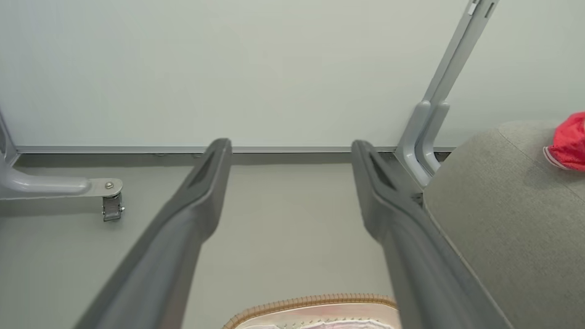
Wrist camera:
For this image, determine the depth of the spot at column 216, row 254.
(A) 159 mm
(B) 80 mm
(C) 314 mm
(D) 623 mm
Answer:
D
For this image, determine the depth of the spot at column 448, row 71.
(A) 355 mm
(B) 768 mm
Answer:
B
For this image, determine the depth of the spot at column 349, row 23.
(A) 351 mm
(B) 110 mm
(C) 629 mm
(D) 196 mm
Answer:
C
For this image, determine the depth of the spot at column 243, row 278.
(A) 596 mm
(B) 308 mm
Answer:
A
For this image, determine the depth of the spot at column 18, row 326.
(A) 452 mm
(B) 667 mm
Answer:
A
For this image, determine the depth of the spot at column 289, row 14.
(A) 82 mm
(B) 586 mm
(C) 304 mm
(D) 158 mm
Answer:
B
